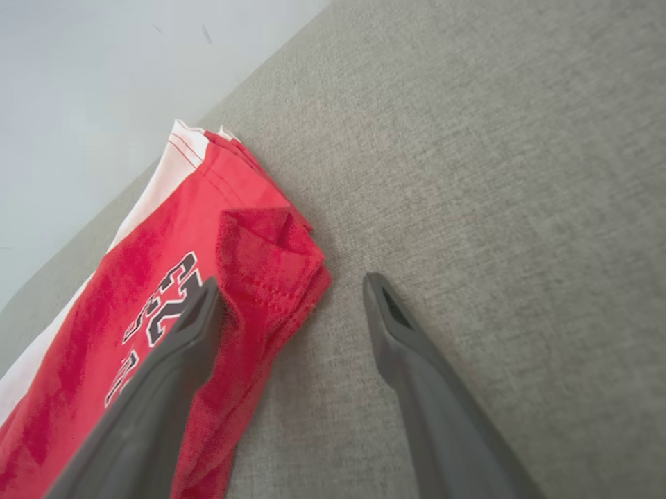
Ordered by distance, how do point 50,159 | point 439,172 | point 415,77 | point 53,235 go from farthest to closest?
point 53,235, point 50,159, point 415,77, point 439,172

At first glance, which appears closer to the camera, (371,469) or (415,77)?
(371,469)

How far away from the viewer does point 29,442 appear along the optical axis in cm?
15.4

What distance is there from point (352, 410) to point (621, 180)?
9.1 centimetres

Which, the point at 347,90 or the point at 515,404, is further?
the point at 347,90

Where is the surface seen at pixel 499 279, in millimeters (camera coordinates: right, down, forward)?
(43, 8, 91)

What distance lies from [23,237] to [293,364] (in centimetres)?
66.9

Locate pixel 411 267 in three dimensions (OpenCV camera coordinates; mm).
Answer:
(24, 6, 107)

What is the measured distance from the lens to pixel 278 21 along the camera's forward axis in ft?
1.153

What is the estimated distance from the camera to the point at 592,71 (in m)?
0.102

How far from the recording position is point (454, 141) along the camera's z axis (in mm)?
118

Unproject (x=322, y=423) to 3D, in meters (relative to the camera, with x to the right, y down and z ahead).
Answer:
(-0.003, 0.054, 0.101)

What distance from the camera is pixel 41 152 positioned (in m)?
0.422

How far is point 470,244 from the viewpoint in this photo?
9.9 cm

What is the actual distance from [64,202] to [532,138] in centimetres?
60.9

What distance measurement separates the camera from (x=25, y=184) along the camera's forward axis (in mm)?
456

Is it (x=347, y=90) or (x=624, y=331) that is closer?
(x=624, y=331)

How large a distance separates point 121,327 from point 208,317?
0.360 ft

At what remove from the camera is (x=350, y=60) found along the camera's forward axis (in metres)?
0.178

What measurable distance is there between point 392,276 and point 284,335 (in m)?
0.041

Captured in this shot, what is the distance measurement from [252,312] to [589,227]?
0.312ft

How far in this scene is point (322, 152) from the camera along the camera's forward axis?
6.19 inches

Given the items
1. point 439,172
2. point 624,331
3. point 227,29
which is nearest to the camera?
point 624,331
